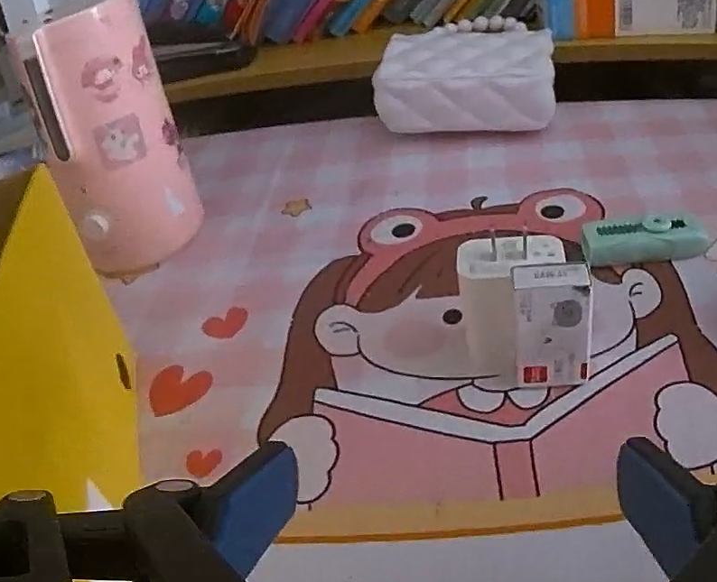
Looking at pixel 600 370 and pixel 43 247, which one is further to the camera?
pixel 600 370

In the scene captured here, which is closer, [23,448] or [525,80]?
[23,448]

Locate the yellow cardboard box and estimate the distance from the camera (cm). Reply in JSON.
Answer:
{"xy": [34, 351], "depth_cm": 20.5}

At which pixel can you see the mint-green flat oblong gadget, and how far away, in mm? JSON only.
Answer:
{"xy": [643, 239], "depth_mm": 313}

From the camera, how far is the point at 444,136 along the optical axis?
0.465 metres

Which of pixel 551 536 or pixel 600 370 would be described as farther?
pixel 600 370

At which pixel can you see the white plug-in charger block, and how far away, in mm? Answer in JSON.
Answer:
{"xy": [487, 306], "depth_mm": 264}

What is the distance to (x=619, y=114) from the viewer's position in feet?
1.482

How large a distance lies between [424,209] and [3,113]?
570 millimetres

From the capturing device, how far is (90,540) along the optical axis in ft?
0.294

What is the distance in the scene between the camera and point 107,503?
8.73 inches

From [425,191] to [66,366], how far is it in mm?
250

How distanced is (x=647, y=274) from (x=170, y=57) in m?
0.443

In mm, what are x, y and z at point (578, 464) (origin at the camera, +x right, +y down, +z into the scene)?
(81, 65, 236)

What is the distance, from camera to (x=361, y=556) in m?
0.225

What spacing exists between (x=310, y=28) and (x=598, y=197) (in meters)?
0.321

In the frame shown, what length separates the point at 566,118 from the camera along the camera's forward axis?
45.8 cm

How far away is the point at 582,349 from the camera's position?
0.252 m

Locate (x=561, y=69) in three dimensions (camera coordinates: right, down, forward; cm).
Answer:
(15.5, -17.5, 49.2)

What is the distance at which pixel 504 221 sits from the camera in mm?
369
